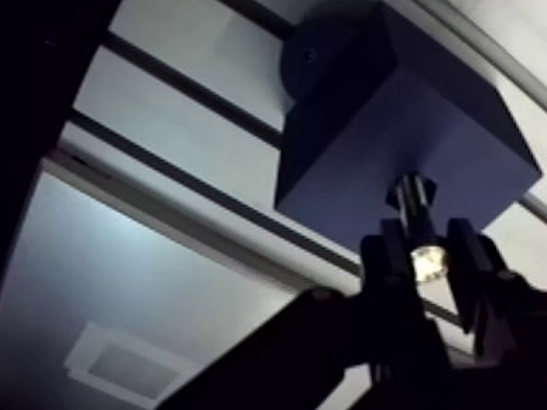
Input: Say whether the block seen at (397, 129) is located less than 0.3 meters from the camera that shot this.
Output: Yep.
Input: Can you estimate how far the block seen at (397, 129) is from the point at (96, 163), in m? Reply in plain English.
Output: I get 0.178 meters.
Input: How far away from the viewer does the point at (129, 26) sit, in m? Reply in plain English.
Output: Depth: 0.237 meters.
